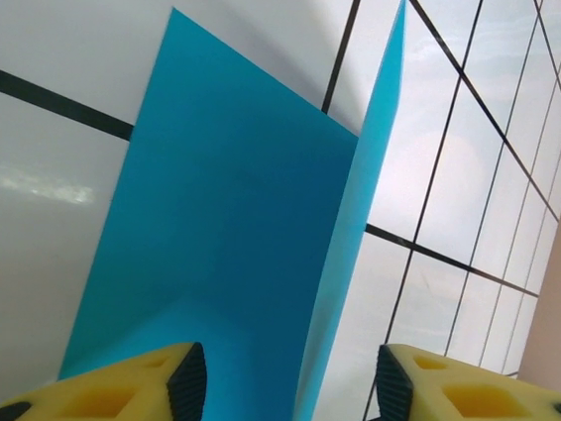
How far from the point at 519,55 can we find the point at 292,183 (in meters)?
0.24

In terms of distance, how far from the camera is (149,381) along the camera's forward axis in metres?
0.07

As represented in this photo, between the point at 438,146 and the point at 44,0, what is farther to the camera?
the point at 438,146

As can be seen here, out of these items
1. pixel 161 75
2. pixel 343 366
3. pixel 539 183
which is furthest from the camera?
pixel 539 183

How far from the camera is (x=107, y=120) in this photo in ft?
0.30

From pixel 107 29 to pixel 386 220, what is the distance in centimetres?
14.0

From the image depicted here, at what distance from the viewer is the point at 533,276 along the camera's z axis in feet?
1.47

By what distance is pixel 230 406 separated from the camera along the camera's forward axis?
0.13 metres

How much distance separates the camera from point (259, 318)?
13.4 cm

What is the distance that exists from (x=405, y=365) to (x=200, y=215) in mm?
66

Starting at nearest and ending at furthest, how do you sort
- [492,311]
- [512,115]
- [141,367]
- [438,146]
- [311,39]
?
[141,367] → [311,39] → [438,146] → [512,115] → [492,311]

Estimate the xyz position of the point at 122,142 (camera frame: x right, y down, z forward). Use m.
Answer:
(-0.037, -0.016, 0.094)

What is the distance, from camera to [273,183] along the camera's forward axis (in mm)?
128

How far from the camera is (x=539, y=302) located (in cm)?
53.1

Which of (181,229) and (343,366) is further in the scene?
(343,366)

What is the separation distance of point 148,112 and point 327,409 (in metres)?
0.15

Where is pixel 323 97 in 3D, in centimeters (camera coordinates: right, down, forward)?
(1.5, -4.0, 14.1)

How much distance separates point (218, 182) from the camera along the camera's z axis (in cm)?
11.4

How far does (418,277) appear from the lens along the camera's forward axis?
22.4 cm

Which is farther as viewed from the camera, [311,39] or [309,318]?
[309,318]

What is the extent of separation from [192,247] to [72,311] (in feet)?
0.11

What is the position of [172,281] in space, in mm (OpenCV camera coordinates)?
(-30, 20, 108)

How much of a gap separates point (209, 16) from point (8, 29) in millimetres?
47
